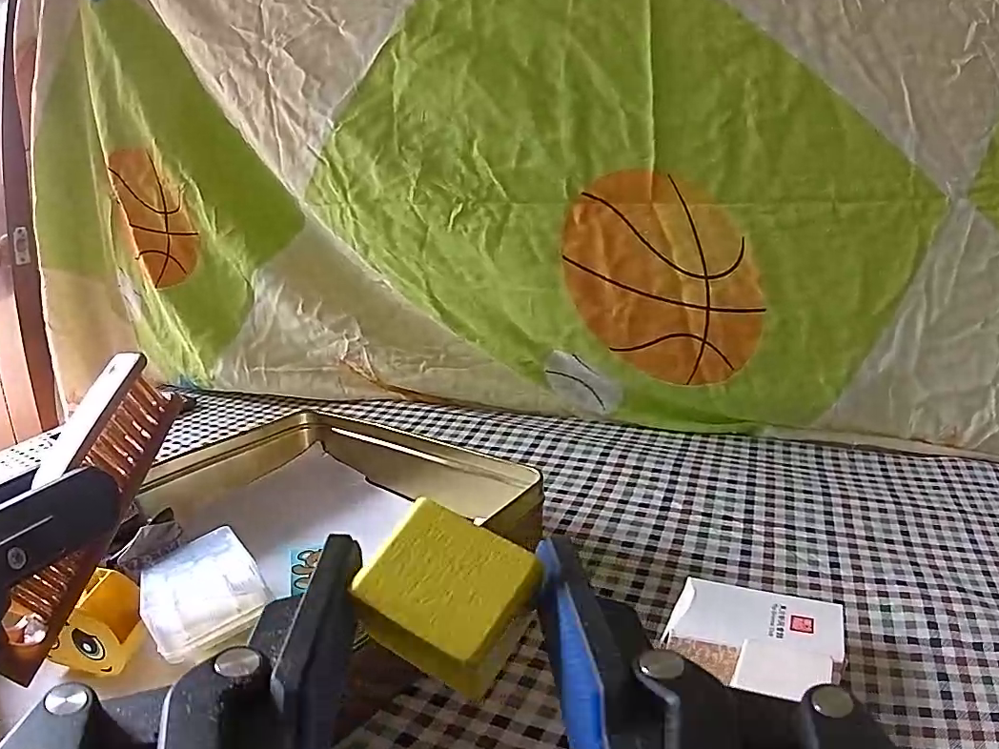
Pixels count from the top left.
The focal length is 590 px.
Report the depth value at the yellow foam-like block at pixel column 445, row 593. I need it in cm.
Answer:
~9.8 centimeters
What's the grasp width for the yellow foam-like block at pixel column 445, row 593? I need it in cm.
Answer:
~3.0 centimeters
